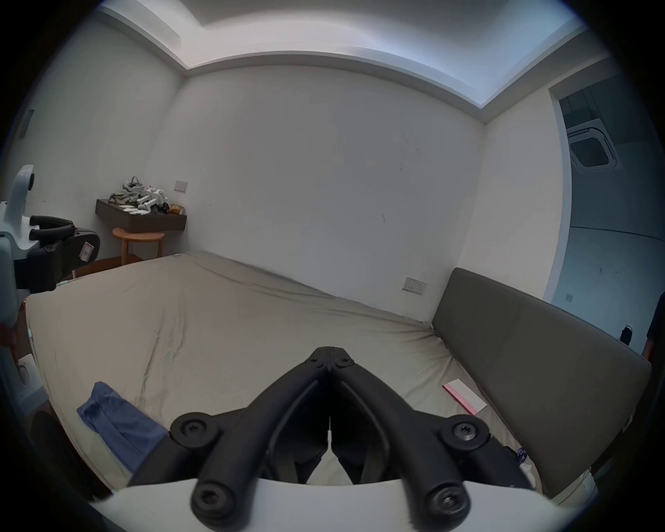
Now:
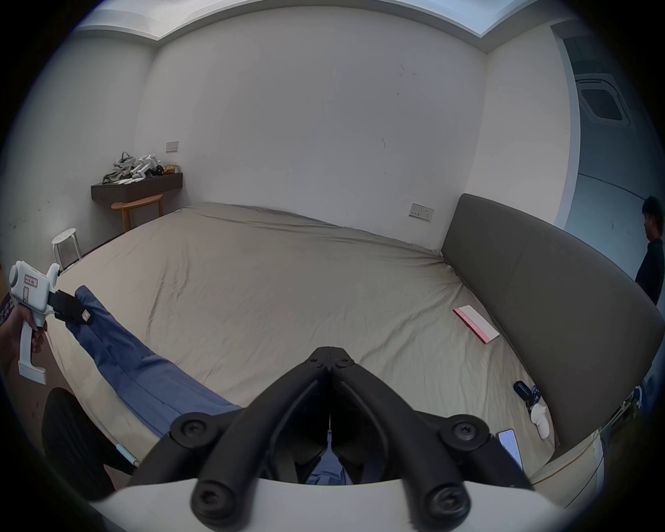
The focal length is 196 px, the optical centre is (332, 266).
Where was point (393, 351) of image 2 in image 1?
hidden
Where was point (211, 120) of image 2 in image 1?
[222, 170]
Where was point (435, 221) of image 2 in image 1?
[427, 294]
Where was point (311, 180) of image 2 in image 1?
[311, 248]
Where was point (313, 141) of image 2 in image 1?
[317, 210]
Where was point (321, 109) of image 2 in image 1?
[328, 178]
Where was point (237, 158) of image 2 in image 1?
[241, 214]
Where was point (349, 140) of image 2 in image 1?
[351, 213]
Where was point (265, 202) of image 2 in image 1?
[264, 263]
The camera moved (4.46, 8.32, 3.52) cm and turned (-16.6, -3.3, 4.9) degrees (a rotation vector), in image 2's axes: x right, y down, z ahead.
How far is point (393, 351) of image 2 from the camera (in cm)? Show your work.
In image 1: hidden, so can't triangulate
Estimated depth ≈ 48.8 cm
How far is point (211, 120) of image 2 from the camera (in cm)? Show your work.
In image 1: (222, 170)
Lens distortion: too large to triangulate
Estimated depth ≈ 107.1 cm
